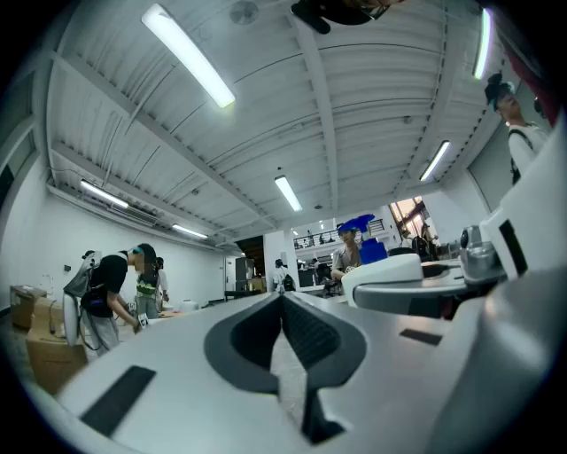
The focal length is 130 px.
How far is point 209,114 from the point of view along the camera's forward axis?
1.171 metres

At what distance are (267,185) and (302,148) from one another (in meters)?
1.025

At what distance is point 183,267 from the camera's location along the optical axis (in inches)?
154.45

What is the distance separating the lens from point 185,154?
1465 millimetres

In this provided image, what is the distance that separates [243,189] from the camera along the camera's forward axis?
2583 millimetres

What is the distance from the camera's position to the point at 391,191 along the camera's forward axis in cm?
320.8

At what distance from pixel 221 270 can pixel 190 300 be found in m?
1.745

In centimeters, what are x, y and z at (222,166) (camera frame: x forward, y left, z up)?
(195.6, 97.7, 98.2)

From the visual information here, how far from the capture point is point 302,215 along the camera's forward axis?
4053mm

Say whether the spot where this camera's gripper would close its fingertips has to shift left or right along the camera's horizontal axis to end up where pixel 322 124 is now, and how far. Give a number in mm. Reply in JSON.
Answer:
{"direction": "right", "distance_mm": 503}

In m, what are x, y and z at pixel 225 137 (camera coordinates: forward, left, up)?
(1.509, 0.766, 1.184)

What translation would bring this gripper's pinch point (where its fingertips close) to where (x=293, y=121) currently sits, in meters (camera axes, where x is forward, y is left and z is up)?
(1.314, -0.126, 1.370)

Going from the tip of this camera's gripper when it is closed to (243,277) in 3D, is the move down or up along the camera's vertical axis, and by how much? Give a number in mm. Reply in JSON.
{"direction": "down", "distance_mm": 1688}

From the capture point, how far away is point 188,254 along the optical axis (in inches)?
166.70

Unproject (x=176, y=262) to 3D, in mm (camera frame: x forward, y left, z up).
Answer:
(3721, 3571, -1195)

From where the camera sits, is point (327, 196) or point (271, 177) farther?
point (327, 196)

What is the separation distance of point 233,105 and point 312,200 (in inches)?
103.18

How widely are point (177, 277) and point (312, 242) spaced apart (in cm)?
539.6

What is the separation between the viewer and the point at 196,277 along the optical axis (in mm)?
4282

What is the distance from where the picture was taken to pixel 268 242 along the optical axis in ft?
14.867

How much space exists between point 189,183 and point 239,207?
1.334 meters

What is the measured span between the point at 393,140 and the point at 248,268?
5.161m

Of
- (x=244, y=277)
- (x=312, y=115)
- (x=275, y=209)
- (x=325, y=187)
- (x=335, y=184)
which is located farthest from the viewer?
(x=244, y=277)

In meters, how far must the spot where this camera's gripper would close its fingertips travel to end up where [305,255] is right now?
5.925

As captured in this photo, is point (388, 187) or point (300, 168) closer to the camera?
point (300, 168)

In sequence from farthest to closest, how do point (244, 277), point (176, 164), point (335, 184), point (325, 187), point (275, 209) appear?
1. point (244, 277)
2. point (275, 209)
3. point (325, 187)
4. point (335, 184)
5. point (176, 164)

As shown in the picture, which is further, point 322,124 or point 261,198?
point 261,198
